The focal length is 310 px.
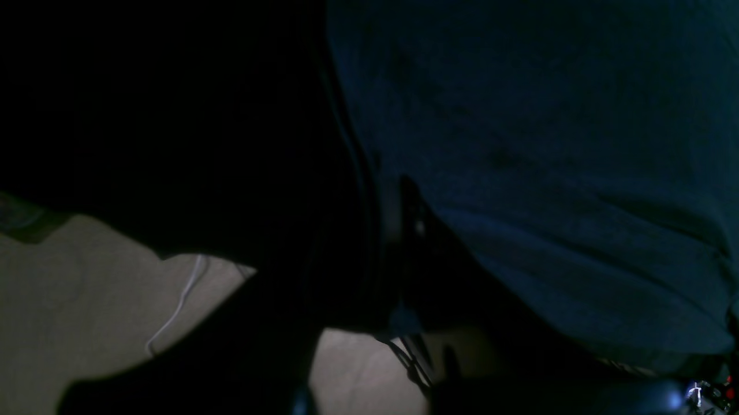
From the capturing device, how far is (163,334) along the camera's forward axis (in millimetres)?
915

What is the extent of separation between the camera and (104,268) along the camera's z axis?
0.82 meters

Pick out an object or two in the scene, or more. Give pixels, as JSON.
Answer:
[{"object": "grey-blue knit", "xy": [548, 173]}]

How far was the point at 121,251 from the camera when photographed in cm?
82.1

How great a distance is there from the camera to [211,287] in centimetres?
91.5

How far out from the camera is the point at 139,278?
0.85m

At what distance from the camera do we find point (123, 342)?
885 mm

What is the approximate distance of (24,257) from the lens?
748mm

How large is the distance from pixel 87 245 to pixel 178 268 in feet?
0.71

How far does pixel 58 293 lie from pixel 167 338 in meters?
0.29

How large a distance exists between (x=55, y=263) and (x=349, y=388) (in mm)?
910

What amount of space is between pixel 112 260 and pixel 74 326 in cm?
21.8

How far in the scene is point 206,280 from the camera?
2.969 feet

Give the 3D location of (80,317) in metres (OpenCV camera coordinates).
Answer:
(-0.793, 0.288, 0.830)

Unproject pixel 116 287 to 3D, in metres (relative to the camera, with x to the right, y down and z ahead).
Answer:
(-0.701, 0.208, 0.840)
